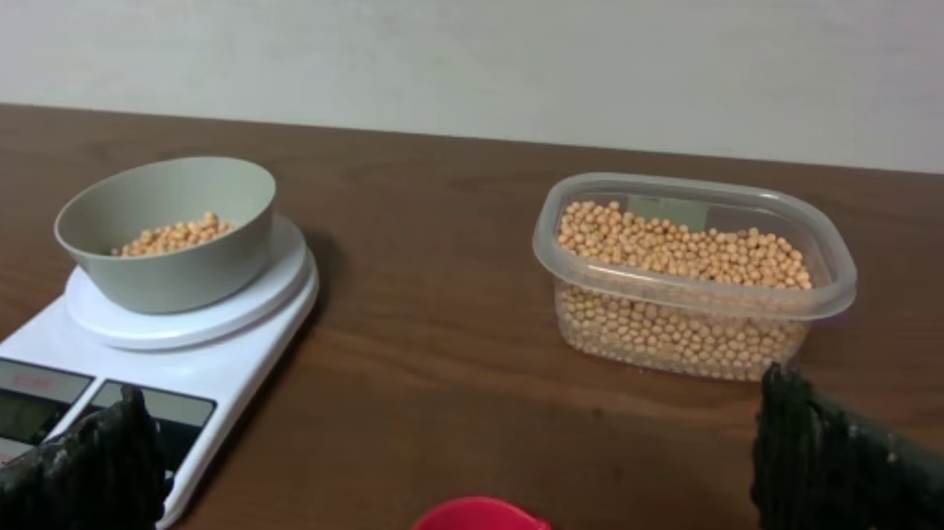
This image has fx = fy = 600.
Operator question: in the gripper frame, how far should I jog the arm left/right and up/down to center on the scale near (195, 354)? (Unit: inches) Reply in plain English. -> Aligning the claw with the scale near (195, 354) in the gripper frame takes 5.3in to the left and 4.9in down.
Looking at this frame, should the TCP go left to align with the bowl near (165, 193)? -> Yes
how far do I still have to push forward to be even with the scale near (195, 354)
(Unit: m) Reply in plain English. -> Along the gripper's pointing direction, the scale near (195, 354) lies ahead of the fingertips by 0.195m.
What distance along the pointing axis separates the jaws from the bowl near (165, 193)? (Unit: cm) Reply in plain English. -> Along the gripper's pointing direction, the bowl near (165, 193) lies ahead of the fingertips by 29.5cm.
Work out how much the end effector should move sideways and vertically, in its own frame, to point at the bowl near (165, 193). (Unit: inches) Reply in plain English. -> The in-plane displacement from the gripper axis to the bowl near (165, 193) amounts to 7.2in to the left and 2.8in down.
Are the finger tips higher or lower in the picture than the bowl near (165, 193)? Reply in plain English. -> The finger tips are lower in the picture.
